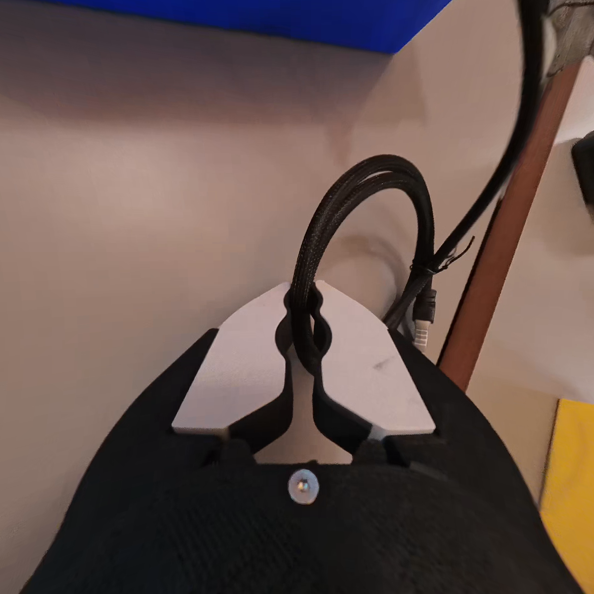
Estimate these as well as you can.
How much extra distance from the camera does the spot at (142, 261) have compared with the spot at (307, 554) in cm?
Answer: 10.2 cm.
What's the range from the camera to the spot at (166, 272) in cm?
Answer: 14.7 cm.
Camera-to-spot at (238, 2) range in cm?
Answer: 14.4 cm.
